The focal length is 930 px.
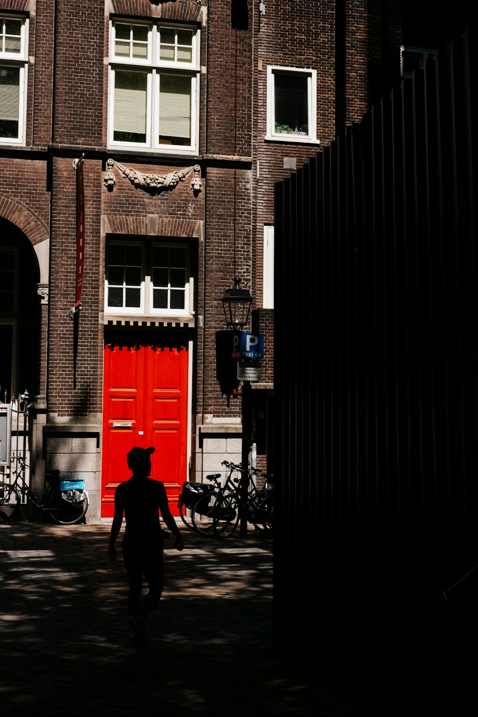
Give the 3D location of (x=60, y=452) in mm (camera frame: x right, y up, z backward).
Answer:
(-3222, -1700, -16750)

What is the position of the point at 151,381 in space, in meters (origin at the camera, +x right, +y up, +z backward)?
(-1.68, -0.44, -17.77)

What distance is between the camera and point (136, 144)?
17.7m

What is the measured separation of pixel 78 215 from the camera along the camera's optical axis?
16.9m

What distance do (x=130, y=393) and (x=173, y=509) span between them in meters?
2.39

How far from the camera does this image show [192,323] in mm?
17844

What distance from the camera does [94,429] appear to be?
16.9m

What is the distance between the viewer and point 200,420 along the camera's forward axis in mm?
17469

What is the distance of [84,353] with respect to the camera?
17.0 meters

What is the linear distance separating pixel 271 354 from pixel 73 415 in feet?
13.9

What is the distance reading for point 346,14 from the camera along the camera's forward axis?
19.4 meters

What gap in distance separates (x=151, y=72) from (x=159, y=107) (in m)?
0.68

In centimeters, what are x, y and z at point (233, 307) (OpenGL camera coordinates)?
(-9, 90, -1630)

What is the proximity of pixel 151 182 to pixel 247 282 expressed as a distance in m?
2.63

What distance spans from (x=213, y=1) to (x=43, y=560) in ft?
37.4

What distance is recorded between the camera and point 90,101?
683 inches

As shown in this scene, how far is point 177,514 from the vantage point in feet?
58.0

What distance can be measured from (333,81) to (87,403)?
8599 mm
